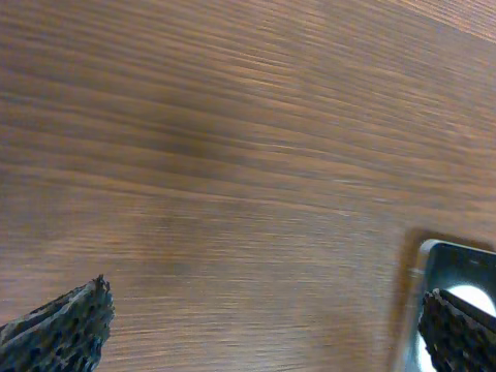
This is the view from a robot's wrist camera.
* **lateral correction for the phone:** right
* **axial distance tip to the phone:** 0.067 m
